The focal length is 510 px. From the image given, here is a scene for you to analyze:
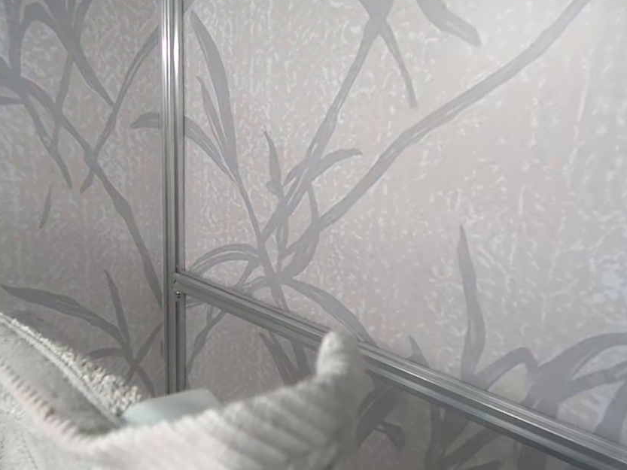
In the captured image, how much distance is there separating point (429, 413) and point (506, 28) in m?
0.49

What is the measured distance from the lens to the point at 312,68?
0.78 m

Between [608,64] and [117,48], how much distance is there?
2.398 ft

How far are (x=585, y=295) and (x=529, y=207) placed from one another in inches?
4.34

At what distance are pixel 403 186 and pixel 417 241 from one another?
0.244 feet

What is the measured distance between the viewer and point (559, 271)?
0.63 m

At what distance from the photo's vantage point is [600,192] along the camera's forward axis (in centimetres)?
59.6

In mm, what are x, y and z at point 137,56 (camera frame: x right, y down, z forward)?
(-328, -308, 902)

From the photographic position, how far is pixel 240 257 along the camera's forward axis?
948 mm

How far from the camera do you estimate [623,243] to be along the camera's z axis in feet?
1.94

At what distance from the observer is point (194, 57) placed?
93.0cm

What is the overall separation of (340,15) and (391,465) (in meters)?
0.65

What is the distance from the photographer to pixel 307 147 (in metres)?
0.81

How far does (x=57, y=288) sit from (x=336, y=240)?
496 millimetres

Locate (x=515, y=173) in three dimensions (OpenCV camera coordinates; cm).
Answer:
(23.7, -6.9, 64.3)

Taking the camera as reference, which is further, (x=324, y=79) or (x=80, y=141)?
(x=80, y=141)

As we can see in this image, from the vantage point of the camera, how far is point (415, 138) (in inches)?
27.90

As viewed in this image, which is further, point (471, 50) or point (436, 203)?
point (436, 203)

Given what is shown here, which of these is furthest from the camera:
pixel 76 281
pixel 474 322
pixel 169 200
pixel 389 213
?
pixel 169 200

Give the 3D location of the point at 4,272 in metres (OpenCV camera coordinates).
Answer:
(-0.507, 0.058, 0.777)

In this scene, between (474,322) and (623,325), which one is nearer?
(623,325)

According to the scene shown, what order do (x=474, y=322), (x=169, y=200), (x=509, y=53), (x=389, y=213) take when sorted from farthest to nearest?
(x=169, y=200) > (x=389, y=213) > (x=474, y=322) > (x=509, y=53)

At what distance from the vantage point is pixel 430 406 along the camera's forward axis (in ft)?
2.50
